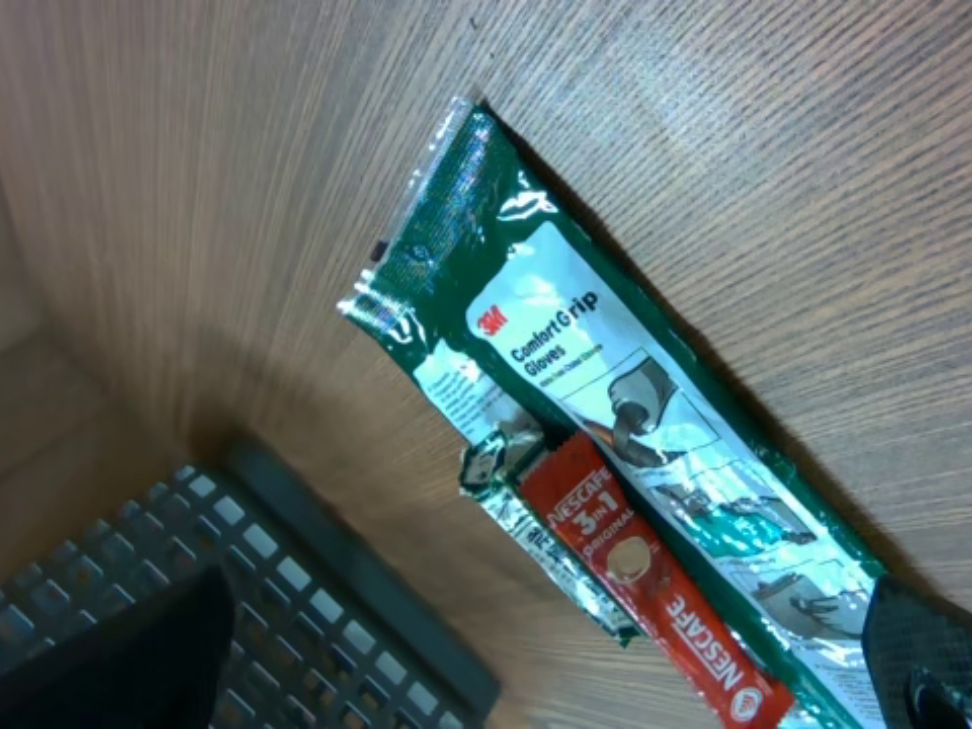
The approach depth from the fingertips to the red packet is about 13 cm.
